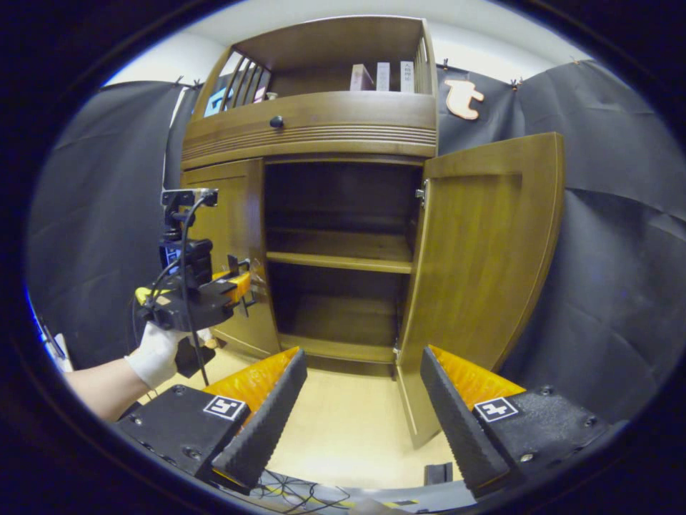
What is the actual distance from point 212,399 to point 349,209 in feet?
1.955

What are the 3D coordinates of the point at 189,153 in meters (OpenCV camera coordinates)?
(-0.317, -0.238, 0.341)

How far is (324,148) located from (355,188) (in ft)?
1.025

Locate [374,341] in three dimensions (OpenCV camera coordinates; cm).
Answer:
(6.6, 20.8, 46.3)

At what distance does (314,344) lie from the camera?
457 millimetres

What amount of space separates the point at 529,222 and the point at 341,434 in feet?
1.366

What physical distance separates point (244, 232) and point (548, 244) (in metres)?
0.365

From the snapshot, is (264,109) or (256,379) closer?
(256,379)

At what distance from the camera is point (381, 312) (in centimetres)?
57.9

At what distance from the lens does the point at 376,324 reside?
1.732 ft

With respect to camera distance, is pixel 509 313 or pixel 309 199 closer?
pixel 509 313

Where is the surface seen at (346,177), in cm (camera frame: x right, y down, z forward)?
(0.7, -24.7, 59.1)

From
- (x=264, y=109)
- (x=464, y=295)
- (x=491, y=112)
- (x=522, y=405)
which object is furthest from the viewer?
(x=491, y=112)

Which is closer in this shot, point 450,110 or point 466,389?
point 466,389

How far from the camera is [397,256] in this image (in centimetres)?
38.5

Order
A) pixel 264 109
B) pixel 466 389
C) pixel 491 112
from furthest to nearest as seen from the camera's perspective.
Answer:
pixel 491 112
pixel 264 109
pixel 466 389

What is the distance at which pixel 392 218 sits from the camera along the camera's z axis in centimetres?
60.7

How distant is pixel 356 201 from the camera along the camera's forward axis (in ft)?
1.995

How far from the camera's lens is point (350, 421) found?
302mm

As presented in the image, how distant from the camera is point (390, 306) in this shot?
0.606 m

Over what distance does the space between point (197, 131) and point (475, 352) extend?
57.3 cm

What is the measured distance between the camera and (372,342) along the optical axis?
0.461 m

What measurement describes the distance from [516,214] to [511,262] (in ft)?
0.105
